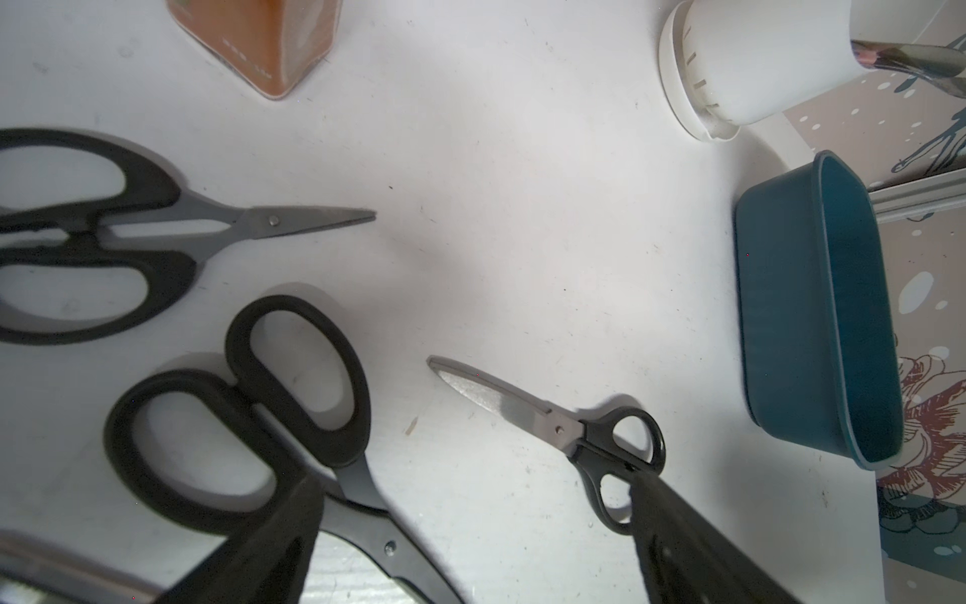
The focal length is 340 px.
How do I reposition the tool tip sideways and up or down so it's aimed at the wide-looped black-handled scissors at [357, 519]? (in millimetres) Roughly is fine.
47 millimetres left and 44 millimetres down.

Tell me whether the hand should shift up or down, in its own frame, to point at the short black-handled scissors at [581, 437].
Down.

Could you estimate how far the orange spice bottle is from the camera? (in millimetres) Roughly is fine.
108 millimetres.

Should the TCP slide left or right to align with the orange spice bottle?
Left.

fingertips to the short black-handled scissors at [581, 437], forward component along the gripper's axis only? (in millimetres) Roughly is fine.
75 millimetres.

